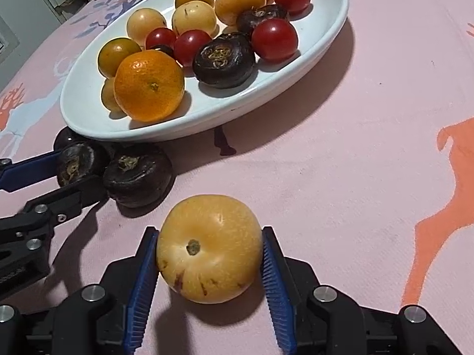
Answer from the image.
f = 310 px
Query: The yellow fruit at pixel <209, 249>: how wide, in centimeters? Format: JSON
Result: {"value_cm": 3.8}
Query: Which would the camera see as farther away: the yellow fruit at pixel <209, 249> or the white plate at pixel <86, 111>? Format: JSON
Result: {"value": "white plate"}
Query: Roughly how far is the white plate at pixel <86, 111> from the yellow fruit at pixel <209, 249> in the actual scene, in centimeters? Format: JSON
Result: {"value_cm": 18.7}
